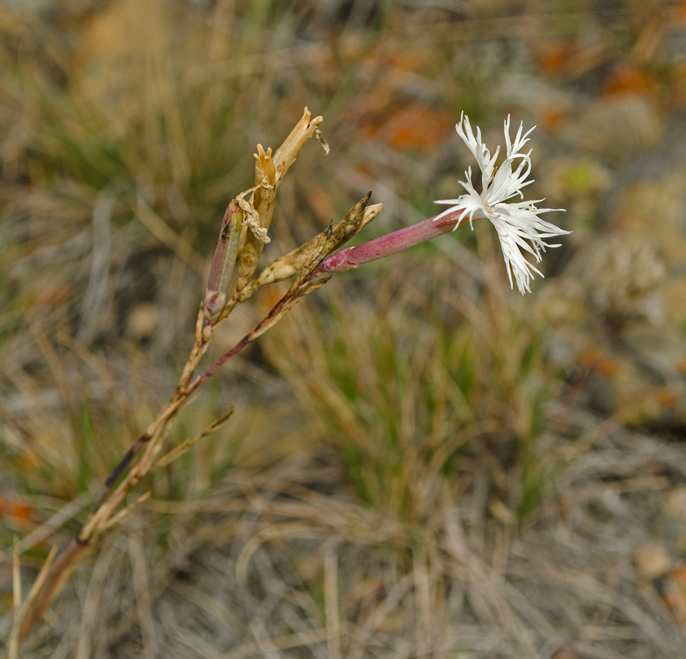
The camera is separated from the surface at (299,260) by 14.5 centimetres.
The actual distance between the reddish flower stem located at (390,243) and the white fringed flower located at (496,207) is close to 1.9 centimetres.
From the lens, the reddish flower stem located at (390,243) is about 14.0 centimetres away.
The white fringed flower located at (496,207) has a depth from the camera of 14.3 centimetres.
